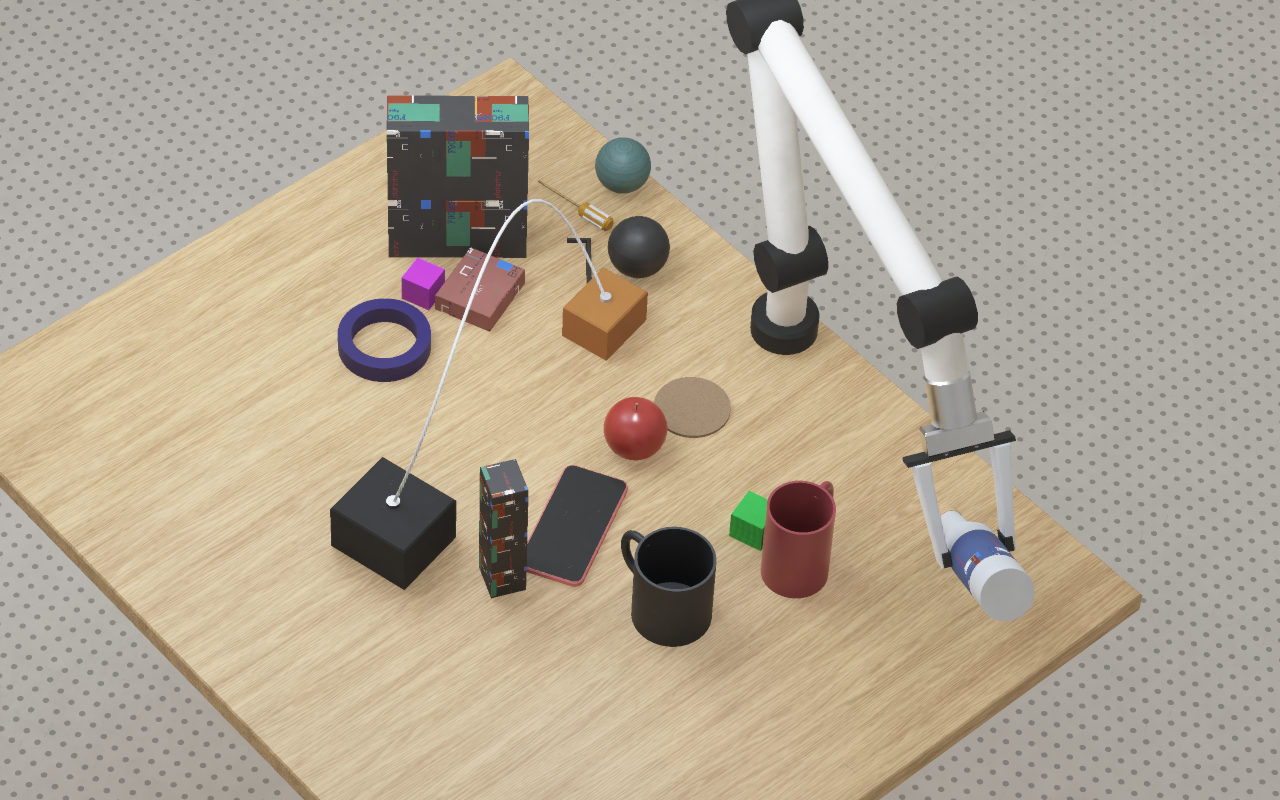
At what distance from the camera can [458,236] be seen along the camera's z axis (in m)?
4.613

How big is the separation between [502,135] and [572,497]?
424 mm

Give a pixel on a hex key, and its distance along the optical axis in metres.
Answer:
(588, 252), 4.647 metres

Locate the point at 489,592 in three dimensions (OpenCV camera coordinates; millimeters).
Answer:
(-164, 210, 4318)

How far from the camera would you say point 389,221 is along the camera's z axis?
4.590 m

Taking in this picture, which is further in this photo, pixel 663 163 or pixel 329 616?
pixel 663 163

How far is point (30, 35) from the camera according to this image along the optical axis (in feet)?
19.398

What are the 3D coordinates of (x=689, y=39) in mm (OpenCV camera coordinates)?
(74, -543, 5959)

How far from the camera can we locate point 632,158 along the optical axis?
4.671m

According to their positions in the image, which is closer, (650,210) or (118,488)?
(118,488)

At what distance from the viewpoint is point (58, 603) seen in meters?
5.229

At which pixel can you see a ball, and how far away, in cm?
(638, 247), 457.7 cm

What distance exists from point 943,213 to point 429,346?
4.629ft

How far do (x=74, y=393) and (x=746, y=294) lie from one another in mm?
785

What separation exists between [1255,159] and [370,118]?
51.41 inches

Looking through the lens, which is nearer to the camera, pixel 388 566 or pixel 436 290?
pixel 388 566

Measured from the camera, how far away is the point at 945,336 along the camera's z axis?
4163 mm

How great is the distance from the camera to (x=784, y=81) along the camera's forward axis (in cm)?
428.3

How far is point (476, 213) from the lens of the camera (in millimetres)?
4584
